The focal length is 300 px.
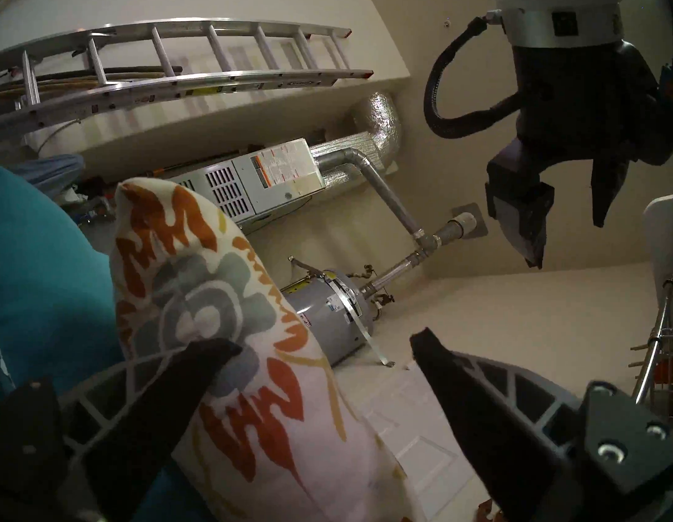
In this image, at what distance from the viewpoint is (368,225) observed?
114.62 inches

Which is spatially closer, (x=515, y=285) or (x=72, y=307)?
(x=72, y=307)

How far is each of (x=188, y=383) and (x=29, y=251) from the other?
0.420 feet

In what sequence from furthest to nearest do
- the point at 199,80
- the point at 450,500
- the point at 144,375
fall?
the point at 199,80 → the point at 450,500 → the point at 144,375

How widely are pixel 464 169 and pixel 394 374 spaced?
164.7 cm

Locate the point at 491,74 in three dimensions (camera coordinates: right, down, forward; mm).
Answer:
(1040, -1240, 1852)

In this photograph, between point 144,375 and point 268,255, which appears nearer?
point 144,375

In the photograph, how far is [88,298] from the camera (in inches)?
5.97

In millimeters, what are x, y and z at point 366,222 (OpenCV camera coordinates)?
(298, -381, 2902)

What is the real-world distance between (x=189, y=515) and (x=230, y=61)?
2005 mm

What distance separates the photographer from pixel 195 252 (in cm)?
12.6

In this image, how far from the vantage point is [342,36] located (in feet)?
6.473

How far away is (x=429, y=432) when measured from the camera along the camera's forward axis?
122.0cm

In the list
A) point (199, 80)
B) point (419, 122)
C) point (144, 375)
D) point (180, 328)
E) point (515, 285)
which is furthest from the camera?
point (419, 122)

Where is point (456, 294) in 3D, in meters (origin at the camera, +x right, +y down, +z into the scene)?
(0.995, 0.267, 2.460)

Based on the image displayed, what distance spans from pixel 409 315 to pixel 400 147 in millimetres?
1506

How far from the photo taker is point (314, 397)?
12.5 cm

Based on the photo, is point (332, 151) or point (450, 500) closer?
point (450, 500)

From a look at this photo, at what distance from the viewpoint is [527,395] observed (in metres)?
0.070

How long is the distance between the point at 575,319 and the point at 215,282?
6.090 feet

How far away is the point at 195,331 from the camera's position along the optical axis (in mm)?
115

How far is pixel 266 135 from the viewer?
217.1 centimetres

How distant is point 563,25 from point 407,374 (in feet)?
5.934
